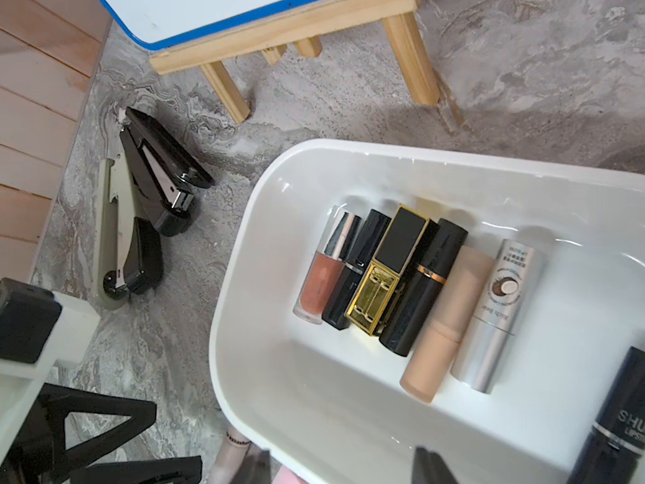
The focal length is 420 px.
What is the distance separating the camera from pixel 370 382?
267 millimetres

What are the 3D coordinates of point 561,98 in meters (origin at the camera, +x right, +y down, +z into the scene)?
(0.139, -0.078, 0.234)

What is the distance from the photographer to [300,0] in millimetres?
245

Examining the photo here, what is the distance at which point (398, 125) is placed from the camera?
11.62 inches

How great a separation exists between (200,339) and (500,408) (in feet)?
0.82

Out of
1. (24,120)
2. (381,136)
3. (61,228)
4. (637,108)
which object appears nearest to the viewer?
(637,108)

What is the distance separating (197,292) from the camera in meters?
0.38

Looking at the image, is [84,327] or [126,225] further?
[126,225]

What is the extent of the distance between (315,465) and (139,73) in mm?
478

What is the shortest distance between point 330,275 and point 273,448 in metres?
0.10

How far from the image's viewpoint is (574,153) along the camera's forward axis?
22.5 cm

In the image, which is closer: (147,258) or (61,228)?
(147,258)

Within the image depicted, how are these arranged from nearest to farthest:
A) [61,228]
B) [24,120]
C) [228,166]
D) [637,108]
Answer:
[637,108] < [228,166] < [61,228] < [24,120]

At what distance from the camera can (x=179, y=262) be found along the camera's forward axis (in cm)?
40.7

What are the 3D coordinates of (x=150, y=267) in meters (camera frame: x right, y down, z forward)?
(-0.160, 0.022, 0.402)

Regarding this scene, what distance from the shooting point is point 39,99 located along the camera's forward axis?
0.61m

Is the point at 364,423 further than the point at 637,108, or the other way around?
the point at 364,423

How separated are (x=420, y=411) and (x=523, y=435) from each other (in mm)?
57

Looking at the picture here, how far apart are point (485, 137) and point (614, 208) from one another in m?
0.10

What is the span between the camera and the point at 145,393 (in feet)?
1.31

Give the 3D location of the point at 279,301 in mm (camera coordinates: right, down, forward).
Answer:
(-29, 38, 290)

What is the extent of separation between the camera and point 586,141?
222 millimetres

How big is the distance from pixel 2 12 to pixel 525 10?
64.4 centimetres
